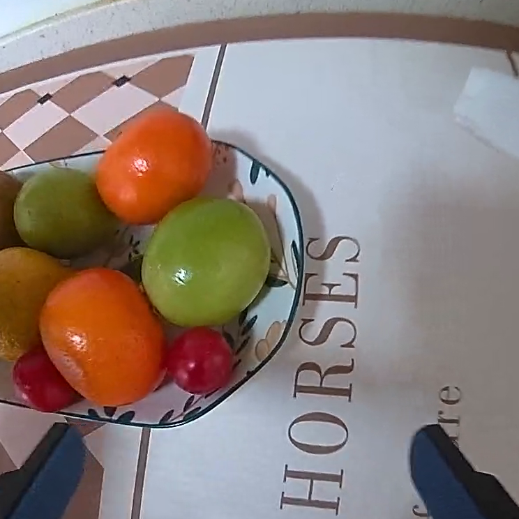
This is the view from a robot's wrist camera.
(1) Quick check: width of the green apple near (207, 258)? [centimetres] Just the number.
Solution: 5.4
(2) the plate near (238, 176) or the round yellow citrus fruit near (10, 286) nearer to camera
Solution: round yellow citrus fruit
